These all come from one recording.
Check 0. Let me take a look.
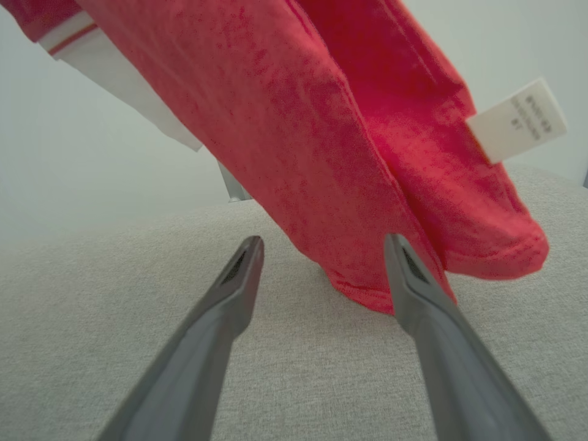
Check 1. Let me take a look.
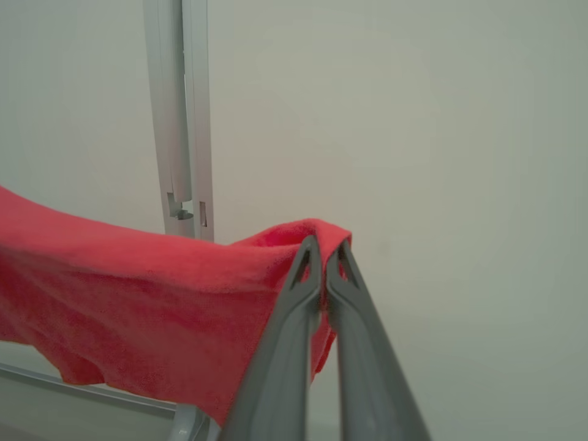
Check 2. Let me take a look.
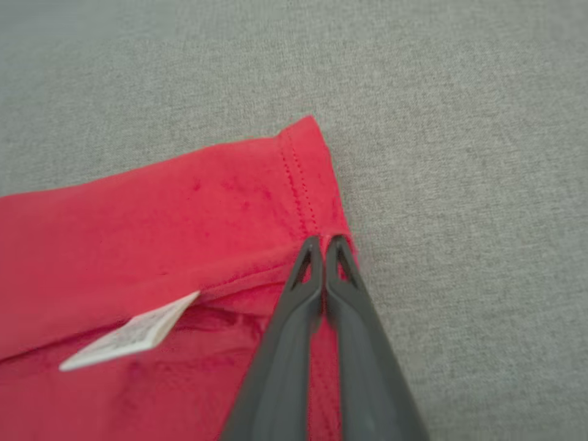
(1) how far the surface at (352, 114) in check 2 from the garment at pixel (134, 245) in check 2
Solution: 11.4 cm.
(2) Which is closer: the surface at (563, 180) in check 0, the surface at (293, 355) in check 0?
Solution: The surface at (293, 355) in check 0.
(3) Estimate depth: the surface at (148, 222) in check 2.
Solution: 12.9 cm.
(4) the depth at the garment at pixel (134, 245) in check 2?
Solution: 12.8 cm.
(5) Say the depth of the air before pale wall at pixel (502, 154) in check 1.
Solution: 33.0 cm.
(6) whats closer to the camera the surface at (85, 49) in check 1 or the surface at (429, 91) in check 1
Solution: The surface at (429, 91) in check 1.
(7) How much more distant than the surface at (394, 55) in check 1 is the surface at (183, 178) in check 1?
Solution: 8.9 cm.
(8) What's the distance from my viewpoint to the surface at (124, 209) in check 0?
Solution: 85.6 cm.
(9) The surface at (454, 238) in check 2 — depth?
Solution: 11.9 cm.
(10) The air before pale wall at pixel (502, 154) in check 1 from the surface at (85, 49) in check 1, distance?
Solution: 52.4 cm.
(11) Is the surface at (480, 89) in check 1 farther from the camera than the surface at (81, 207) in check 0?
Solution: No.
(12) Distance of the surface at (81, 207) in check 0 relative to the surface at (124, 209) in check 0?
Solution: 11.8 cm.
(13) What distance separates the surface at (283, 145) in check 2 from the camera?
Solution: 12.4 cm.
